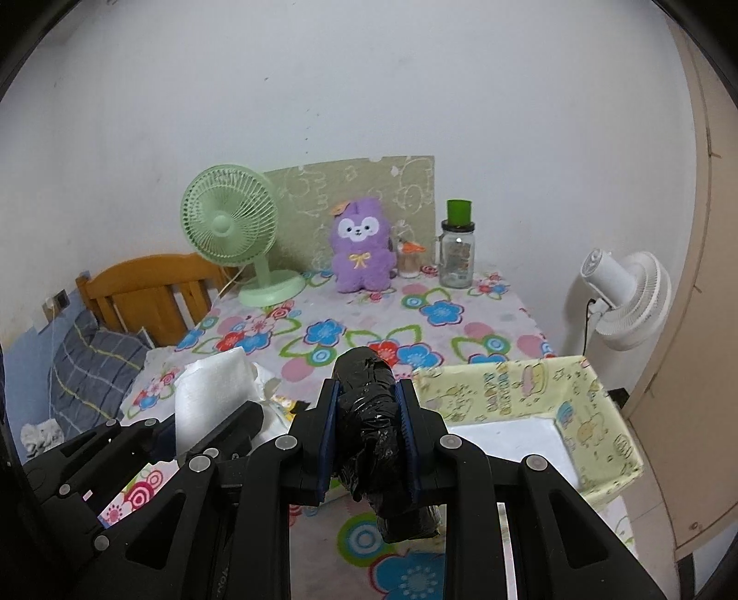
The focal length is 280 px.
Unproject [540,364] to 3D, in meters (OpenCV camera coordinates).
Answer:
(0.176, 0.049, 0.247)

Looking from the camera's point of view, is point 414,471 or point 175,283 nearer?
point 414,471

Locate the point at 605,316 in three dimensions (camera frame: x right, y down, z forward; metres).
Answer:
(0.643, 0.001, 0.568)

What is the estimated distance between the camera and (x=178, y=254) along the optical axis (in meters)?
0.730

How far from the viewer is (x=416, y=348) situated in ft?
1.459

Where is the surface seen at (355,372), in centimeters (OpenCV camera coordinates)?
(-0.5, 2.5, 12.4)

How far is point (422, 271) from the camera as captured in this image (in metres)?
0.693

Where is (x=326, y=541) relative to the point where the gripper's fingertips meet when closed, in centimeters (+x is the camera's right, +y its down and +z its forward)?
(-3.9, 17.6, 7.6)

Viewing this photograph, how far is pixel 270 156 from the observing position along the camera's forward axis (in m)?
0.602

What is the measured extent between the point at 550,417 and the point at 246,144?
83.2 centimetres

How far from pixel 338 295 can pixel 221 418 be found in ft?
1.686

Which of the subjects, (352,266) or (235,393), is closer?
(235,393)

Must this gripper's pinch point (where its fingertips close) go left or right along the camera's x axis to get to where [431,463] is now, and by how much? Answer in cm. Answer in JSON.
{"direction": "right", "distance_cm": 1.7}

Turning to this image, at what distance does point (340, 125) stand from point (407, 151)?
0.171 meters

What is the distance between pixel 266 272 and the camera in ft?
2.108

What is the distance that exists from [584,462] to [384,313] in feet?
1.382

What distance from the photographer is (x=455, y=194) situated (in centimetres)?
62.7

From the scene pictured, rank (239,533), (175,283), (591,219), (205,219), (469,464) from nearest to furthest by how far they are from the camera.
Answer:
(239,533)
(469,464)
(205,219)
(591,219)
(175,283)

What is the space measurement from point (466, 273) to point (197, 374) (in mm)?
558

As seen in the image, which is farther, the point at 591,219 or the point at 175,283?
the point at 175,283

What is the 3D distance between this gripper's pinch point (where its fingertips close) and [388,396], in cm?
2.5

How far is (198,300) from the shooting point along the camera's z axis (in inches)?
31.72

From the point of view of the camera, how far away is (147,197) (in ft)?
2.123

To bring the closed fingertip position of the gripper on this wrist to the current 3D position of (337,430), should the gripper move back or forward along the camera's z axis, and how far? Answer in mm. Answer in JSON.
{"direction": "back", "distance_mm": 30}

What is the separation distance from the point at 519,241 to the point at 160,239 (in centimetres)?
108.4

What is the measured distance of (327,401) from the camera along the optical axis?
10.1 cm

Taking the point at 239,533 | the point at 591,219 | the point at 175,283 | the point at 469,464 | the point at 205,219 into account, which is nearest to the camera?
the point at 239,533
